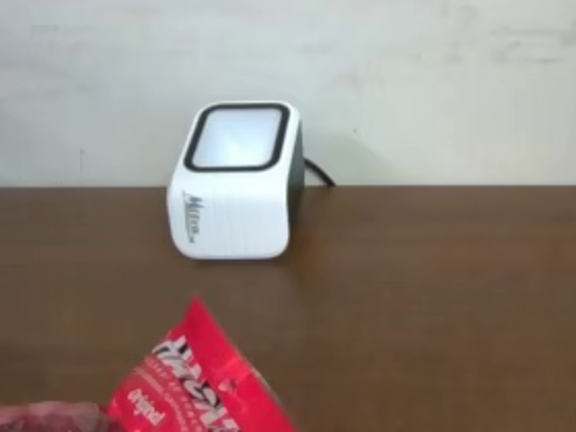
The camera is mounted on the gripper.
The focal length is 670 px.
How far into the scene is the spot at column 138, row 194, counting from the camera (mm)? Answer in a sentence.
In camera coordinates, the spot at column 138, row 194 has a depth of 666 mm.
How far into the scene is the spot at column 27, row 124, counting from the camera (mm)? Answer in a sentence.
In camera coordinates, the spot at column 27, row 124 has a depth of 689 mm.
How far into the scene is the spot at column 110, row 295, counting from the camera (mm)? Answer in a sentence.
In camera coordinates, the spot at column 110, row 295 has a depth of 501 mm.
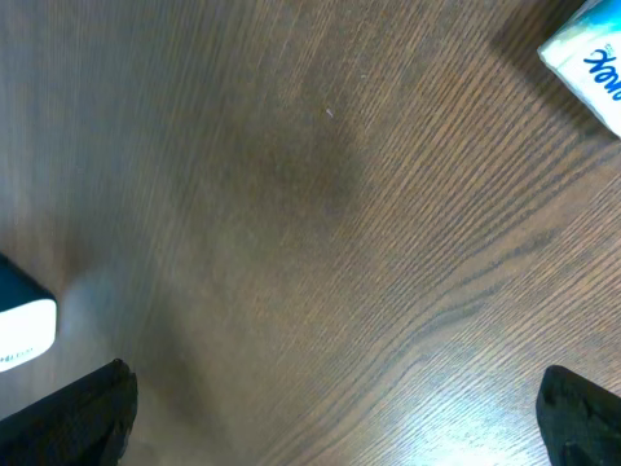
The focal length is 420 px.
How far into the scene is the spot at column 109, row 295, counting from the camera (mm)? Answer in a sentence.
In camera coordinates, the spot at column 109, row 295 has a depth of 365 mm.
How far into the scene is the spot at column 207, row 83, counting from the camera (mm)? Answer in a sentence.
In camera coordinates, the spot at column 207, row 83 has a depth of 230 mm.
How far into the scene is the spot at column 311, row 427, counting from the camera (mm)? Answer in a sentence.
In camera coordinates, the spot at column 311, row 427 has a depth of 307 mm.
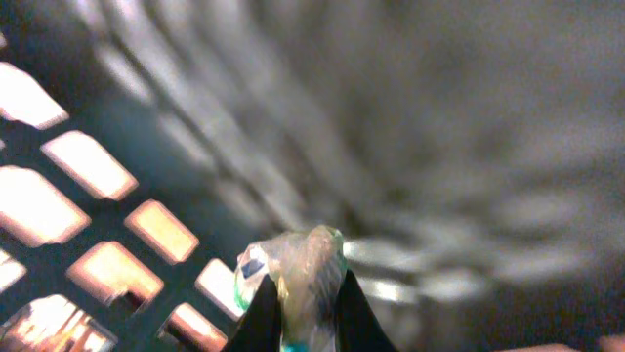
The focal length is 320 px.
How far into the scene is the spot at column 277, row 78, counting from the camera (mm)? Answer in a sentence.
In camera coordinates, the spot at column 277, row 78 has a depth of 97 mm.
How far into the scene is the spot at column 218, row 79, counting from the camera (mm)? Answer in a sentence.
In camera coordinates, the spot at column 218, row 79 has a depth of 104 mm.
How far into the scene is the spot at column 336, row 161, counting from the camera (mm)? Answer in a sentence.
In camera coordinates, the spot at column 336, row 161 has a depth of 108 mm.
